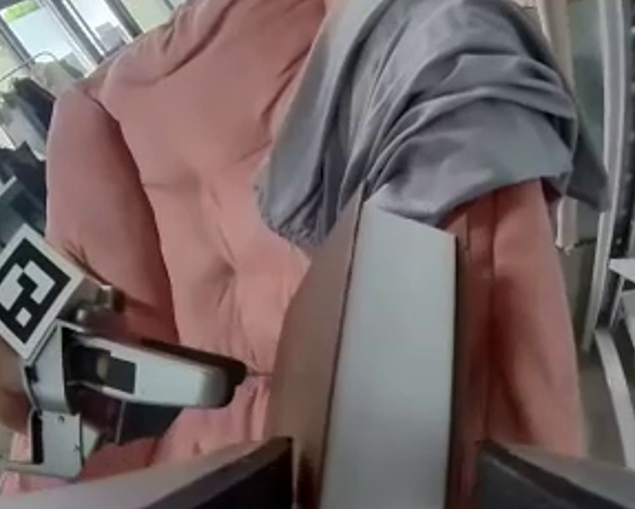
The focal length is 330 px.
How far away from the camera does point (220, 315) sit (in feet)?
1.544

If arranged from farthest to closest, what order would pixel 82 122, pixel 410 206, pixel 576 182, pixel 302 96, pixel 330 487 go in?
pixel 82 122
pixel 302 96
pixel 576 182
pixel 410 206
pixel 330 487

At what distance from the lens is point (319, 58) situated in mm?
221

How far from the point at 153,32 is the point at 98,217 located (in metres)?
0.258

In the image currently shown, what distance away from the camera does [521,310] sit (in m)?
0.115

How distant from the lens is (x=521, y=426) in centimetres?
10.4

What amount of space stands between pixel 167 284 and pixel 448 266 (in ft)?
1.525

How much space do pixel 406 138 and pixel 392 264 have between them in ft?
0.260

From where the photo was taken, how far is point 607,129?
10.83 inches

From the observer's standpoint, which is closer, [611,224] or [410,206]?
[410,206]

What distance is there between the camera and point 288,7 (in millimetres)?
314

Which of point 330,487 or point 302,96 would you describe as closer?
point 330,487

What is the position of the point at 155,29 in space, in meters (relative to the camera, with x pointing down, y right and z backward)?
(-0.294, -0.220, -0.389)

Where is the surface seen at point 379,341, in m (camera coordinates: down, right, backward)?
(0.023, 0.016, -0.085)

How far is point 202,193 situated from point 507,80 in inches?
14.92

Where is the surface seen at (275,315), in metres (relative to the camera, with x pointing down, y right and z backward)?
(0.078, -0.055, -0.431)

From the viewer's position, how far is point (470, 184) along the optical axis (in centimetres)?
12.9

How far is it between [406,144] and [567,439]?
5.62 inches

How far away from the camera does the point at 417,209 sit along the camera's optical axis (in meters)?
0.143

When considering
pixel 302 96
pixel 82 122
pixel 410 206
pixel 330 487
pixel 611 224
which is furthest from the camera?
pixel 82 122

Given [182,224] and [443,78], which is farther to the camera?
[182,224]

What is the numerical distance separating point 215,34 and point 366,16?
0.244m

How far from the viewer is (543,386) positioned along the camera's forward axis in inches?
4.09
